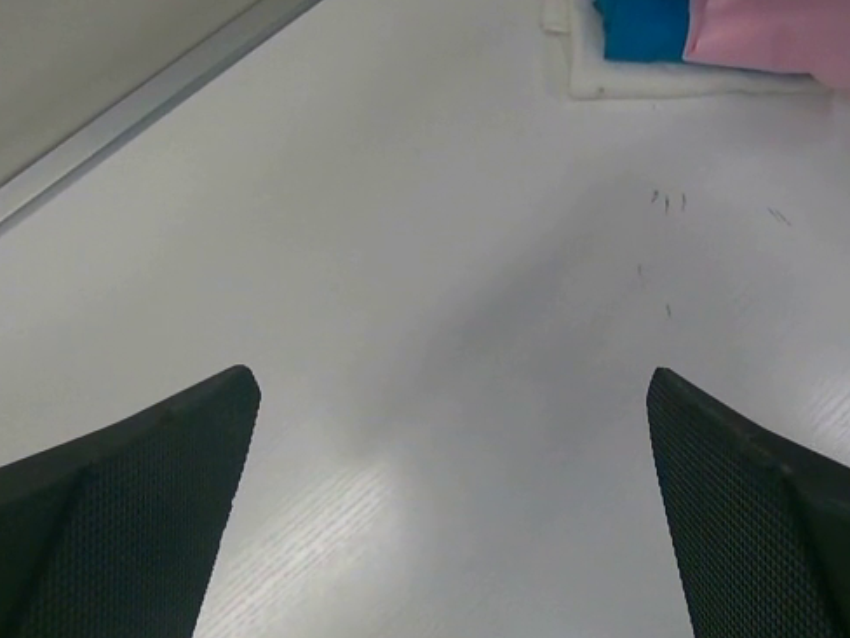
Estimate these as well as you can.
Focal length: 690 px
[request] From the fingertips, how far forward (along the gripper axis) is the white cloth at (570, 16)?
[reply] 41.7 cm
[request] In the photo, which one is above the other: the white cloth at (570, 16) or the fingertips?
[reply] the white cloth at (570, 16)
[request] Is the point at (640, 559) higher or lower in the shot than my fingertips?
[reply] lower
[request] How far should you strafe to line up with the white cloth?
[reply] right: 7.5 cm
